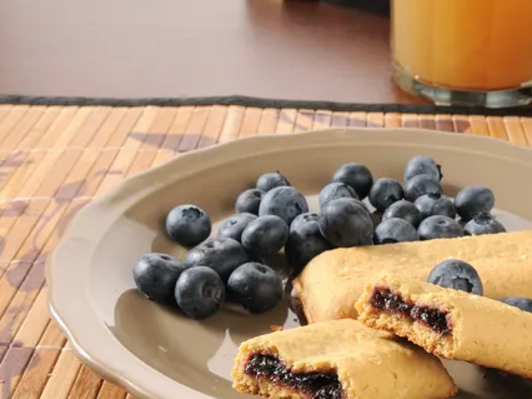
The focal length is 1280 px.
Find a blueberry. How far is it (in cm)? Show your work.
Pixel: (217, 255)
Edges: (185, 257), (249, 255)
Size in the image = sqrt((249 - 185)^2 + (257 - 255)^2) = 64 px
Actual size: about 2.2 cm
Distance from the camera = focal length * actual size / size in the image = 1280 * 2.2 / 64 = 44.0 cm
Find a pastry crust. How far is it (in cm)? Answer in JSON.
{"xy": [488, 255], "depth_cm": 43.0}
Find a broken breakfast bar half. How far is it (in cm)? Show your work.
Pixel: (340, 372)
Edges: (235, 364), (452, 379)
Size in the image = sqrt((452 - 235)^2 + (379 - 364)^2) = 218 px
Actual size: about 6.2 cm
Distance from the camera = focal length * actual size / size in the image = 1280 * 6.2 / 218 = 36.4 cm
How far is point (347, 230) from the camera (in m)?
0.433
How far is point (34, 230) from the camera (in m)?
0.480
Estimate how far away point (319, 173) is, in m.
0.494
